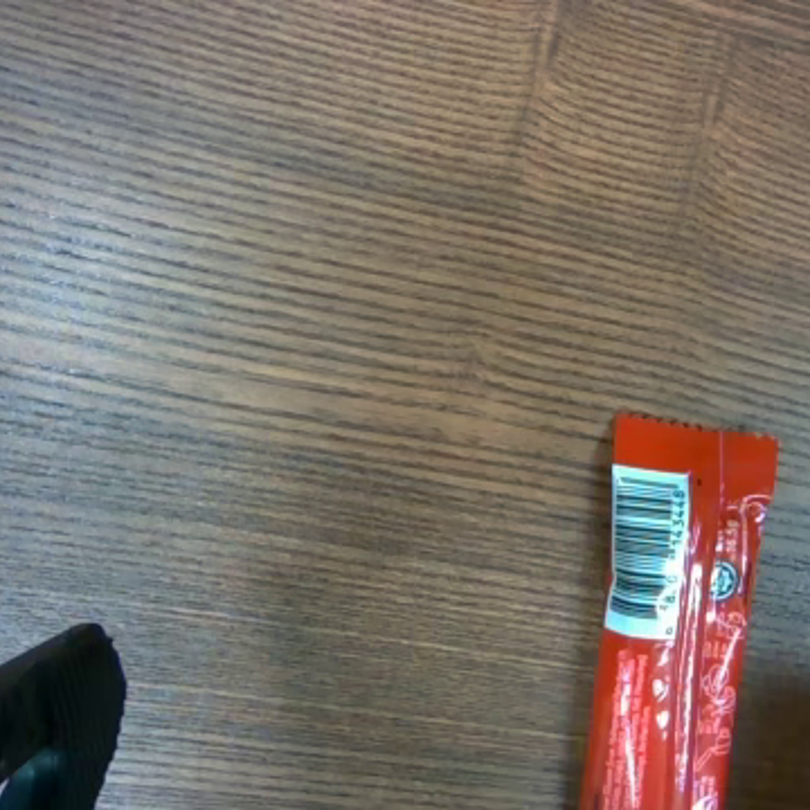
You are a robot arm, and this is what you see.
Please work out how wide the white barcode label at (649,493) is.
roughly 1.4 cm

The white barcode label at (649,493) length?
roughly 3.2 cm

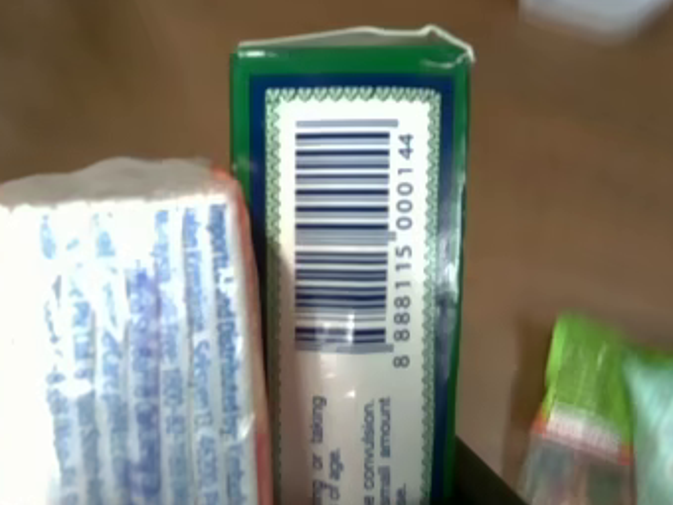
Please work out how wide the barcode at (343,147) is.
roughly 1.0 cm

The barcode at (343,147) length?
roughly 2.5 cm

